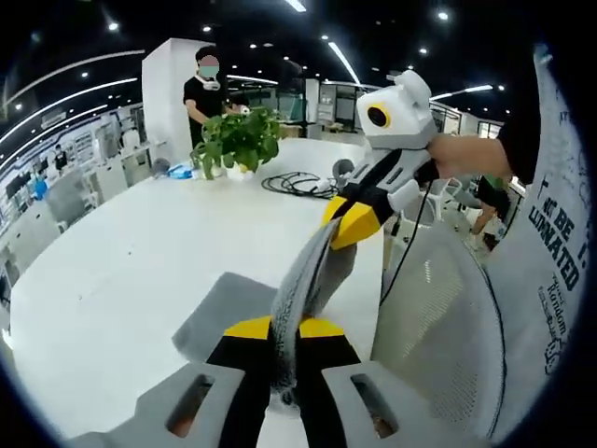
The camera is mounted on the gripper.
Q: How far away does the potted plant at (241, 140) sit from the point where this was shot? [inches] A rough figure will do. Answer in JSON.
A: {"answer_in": 25}
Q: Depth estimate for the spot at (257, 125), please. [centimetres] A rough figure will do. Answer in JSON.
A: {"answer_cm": 64}
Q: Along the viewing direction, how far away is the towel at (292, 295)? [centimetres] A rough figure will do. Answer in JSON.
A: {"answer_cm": 10}
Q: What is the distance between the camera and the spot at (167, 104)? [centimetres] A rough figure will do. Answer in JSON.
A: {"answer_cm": 215}
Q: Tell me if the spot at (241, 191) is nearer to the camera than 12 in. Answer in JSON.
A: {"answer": false}
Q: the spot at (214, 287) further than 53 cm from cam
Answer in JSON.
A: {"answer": false}
